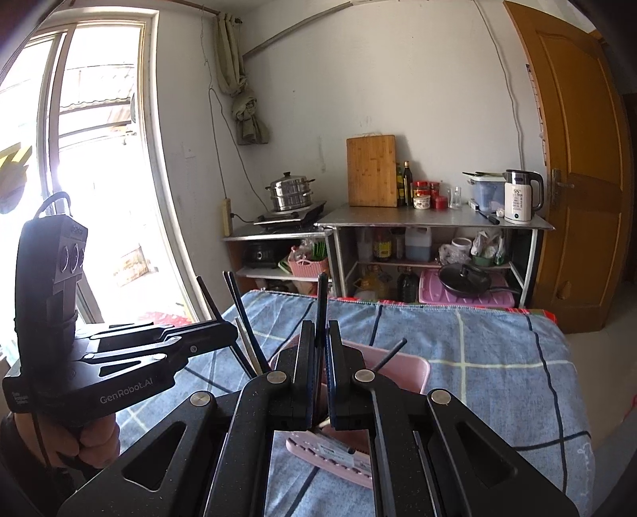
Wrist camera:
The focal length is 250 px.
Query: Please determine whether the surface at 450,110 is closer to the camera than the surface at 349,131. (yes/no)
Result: yes
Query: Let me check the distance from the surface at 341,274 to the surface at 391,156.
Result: 0.74 m
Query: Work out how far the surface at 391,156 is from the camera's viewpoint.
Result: 1.25 m
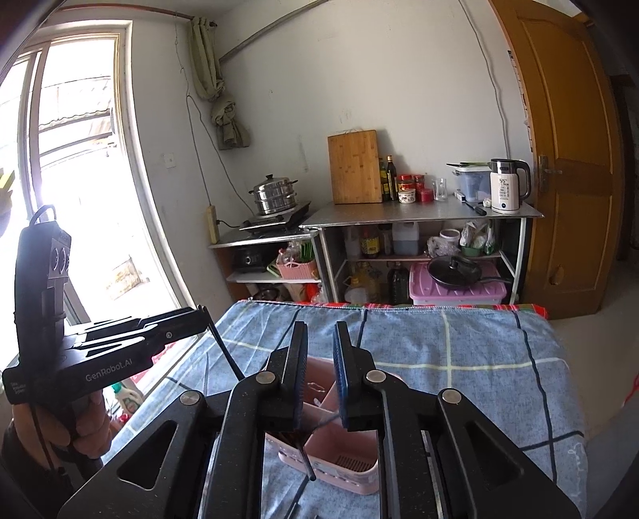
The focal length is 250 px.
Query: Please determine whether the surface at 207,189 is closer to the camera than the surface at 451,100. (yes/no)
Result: no
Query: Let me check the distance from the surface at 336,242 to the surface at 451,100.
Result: 1.10 m
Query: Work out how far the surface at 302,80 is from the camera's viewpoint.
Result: 1.22 m
